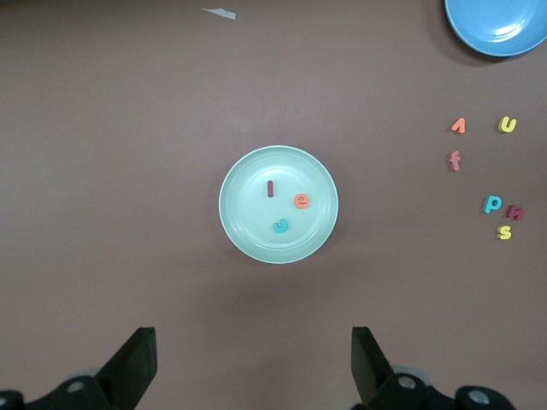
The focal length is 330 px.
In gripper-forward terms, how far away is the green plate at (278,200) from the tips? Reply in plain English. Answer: It's 40.6 cm.
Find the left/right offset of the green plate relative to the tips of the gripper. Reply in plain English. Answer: From here, 1.3 cm right.
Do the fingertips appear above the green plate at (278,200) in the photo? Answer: No.
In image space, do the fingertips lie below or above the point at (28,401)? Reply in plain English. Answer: In the shot, the fingertips are above the point at (28,401).
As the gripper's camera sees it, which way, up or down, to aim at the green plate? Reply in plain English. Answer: Direction: up.
